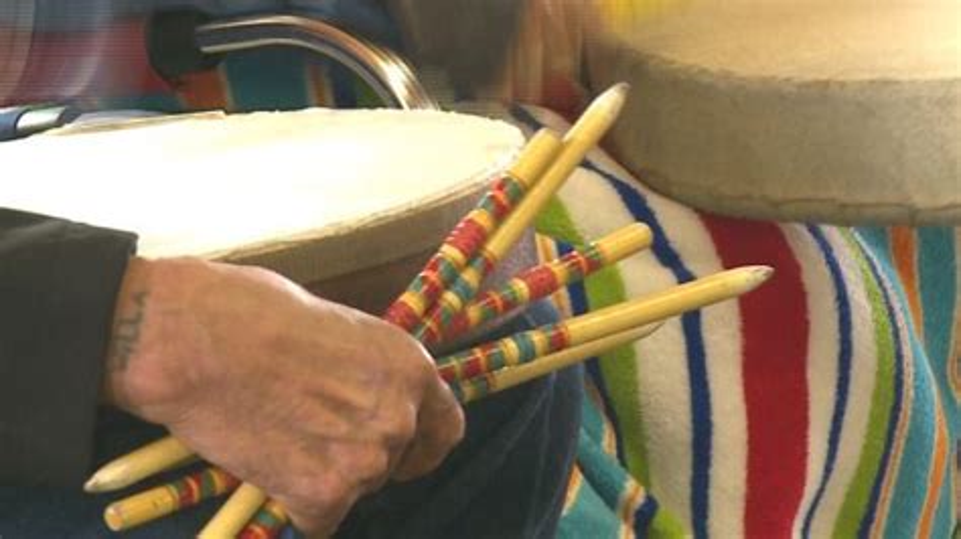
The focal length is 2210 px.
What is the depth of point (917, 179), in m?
1.298
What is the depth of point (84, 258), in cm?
89.0
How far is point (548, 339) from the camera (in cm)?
94.5
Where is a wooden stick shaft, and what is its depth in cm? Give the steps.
Location: (601, 323)
Edge pixels: (438, 371), (771, 270)
Apparent size = √((771 − 438)² + (371 − 270)²) = 348 px
True size ≈ 15.0 cm
Distance from the camera = focal length × true size ÷ apparent size = 2210 × 15.0 ÷ 348 = 95.3 cm
